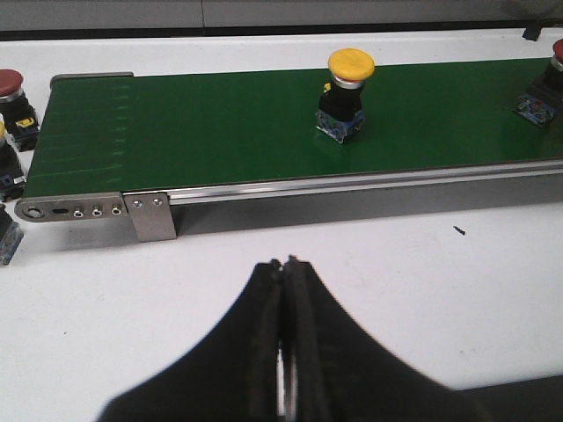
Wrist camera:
Q: Along the viewing direction, how far away is the point at [476, 143], in inches? Number only.
A: 16
Q: Which is nearer to us in this shot, the point at [139, 185] or the point at [349, 246]?
A: point at [139, 185]
Q: What's the range from the camera to the point at [86, 112], in inches? Number only.
A: 16
Q: From the camera's point of view, which is nearer: the point at [283, 178] or the point at [72, 54]?
A: point at [283, 178]
Q: What's the camera depth reading for the point at [69, 282], in inches? Number only.
A: 15
Q: Judging from the image, how far is the point at [69, 282] from the point at [476, 143], in inches? Number only.
A: 15
